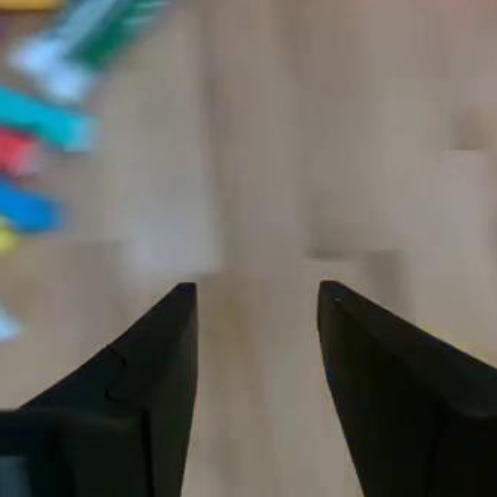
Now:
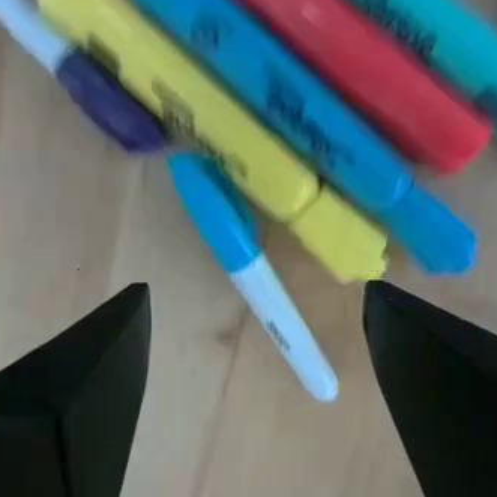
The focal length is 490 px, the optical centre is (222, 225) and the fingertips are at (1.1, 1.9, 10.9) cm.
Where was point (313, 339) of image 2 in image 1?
out of view
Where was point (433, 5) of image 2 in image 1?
out of view
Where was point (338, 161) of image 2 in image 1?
out of view
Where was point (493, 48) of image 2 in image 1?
[10, 102]
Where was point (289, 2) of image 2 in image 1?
out of view
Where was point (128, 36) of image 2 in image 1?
out of view
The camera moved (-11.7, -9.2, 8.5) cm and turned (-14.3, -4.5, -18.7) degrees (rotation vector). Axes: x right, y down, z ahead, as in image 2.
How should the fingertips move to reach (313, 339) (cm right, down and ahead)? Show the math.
Same point in image 1: out of view, so can't triangulate
Depth by eye ≈ 14.9 cm
Right of the camera = (x - centre x) · depth / focal length = (313 - 222) · 14.9 / 490 = 2.8 cm
Down from the camera = (y - centre y) · depth / focal length = (339 - 225) · 14.9 / 490 = 3.5 cm
From the fingertips = (right, down, depth) - fingertips = (2.8, 3.5, 14.9) - (1.1, 1.9, 10.9) = (1.7, 1.6, 4.0) cm
Would the fingertips close on that exact spot? no
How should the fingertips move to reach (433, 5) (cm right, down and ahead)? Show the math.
Same point in image 1: out of view, so can't triangulate
Depth by eye ≈ 12.2 cm
Right of the camera = (x - centre x) · depth / focal length = (433 - 222) · 12.2 / 490 = 5.3 cm
Down from the camera = (y - centre y) · depth / focal length = (5 - 225) · 12.2 / 490 = -5.5 cm
From the fingertips = (right, down, depth) - fingertips = (5.3, -5.5, 12.2) - (1.1, 1.9, 10.9) = (4.2, -7.4, 1.3) cm
Would the fingertips close on that exact spot? no
